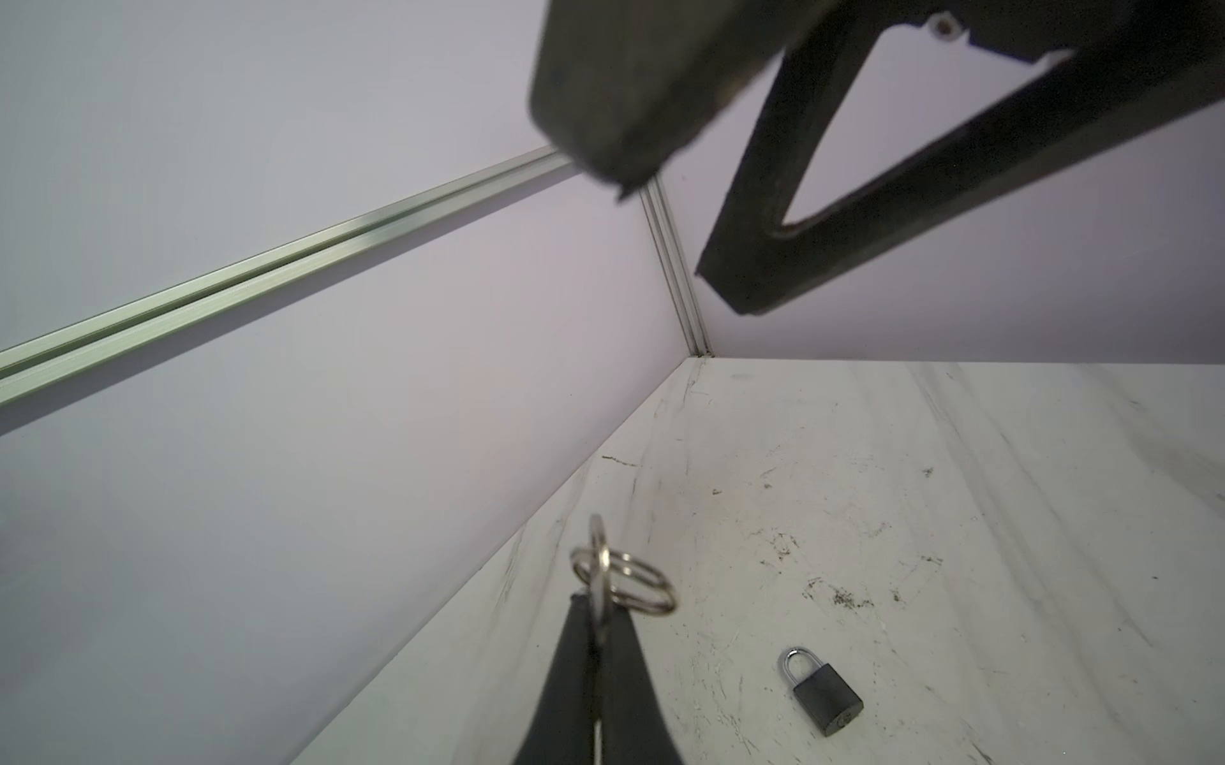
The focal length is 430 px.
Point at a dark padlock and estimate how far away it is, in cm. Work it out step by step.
Location: (827, 697)
Endpoints: (799, 702), (835, 670)
Size in the image = sqrt((835 - 799)^2 + (702 - 670)^2) = 48 px
True size: about 3.1 cm
Depth = focal length * true size / size in the image = 430 * 3.1 / 48 = 27.8 cm
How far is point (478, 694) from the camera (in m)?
0.398
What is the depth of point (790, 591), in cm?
36.6
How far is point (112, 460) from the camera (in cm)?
35.1
